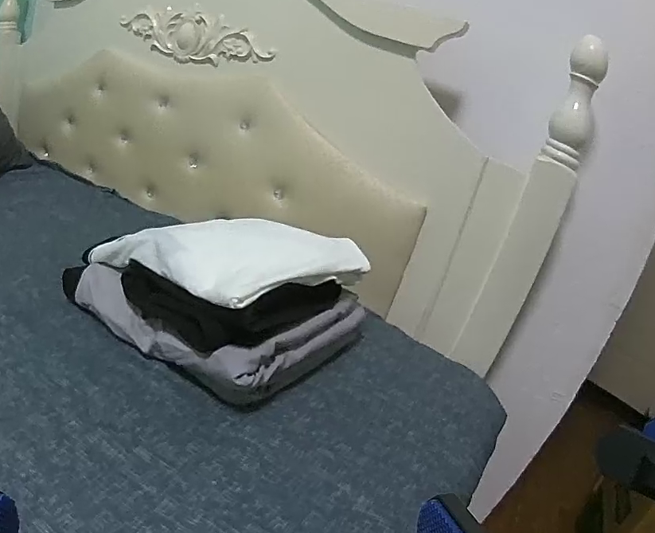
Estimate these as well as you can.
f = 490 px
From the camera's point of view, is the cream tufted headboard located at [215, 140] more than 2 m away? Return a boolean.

false

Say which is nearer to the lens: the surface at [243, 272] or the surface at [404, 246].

surface at [243, 272]

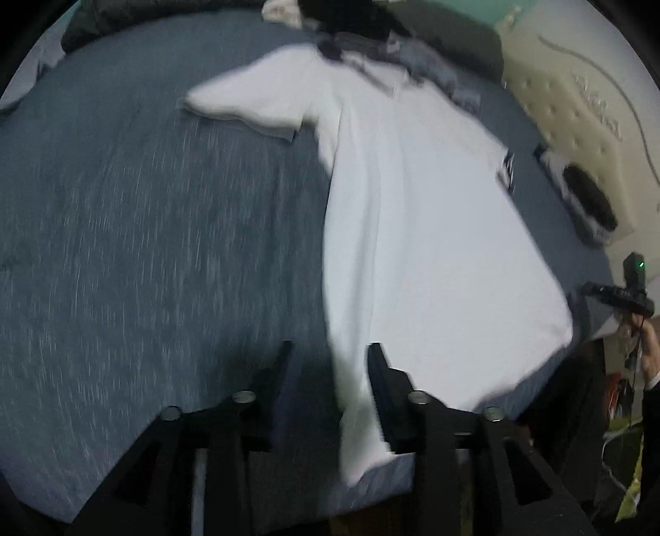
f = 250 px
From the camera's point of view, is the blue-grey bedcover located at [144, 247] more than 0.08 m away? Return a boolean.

true

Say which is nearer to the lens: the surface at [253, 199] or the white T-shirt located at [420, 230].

surface at [253, 199]

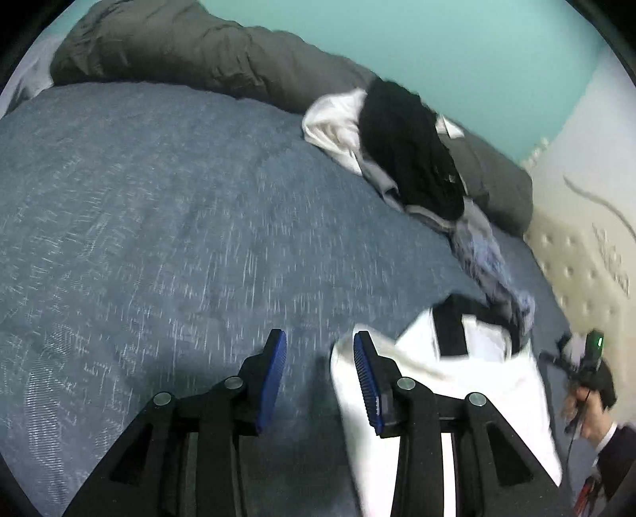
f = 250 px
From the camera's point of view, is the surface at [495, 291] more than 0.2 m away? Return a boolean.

true

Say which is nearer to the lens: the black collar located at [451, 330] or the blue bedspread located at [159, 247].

blue bedspread

